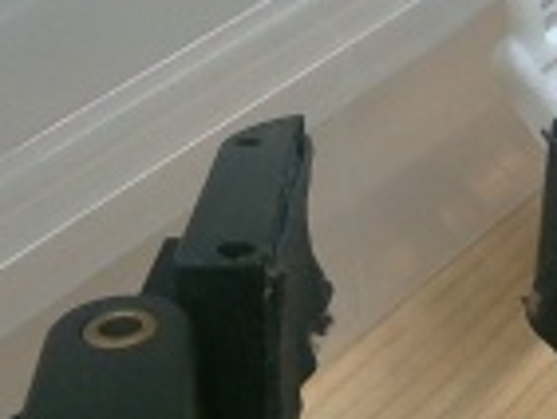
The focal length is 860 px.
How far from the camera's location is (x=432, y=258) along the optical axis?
0.209m

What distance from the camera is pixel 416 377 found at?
201mm

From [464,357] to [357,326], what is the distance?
26mm

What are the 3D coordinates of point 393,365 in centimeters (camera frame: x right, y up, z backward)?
(2.8, -3.7, -20.4)

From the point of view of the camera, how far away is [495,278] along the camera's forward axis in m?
0.214

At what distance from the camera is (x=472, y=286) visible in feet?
0.699

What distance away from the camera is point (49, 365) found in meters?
0.070

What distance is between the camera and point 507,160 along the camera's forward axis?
0.200 meters

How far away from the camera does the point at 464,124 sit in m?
0.175

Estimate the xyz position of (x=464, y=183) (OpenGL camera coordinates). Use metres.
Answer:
(0.043, 0.006, -0.194)

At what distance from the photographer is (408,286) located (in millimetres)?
210

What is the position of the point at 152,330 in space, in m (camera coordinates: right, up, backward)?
(-0.010, -0.010, -0.074)

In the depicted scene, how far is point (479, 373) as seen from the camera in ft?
0.656
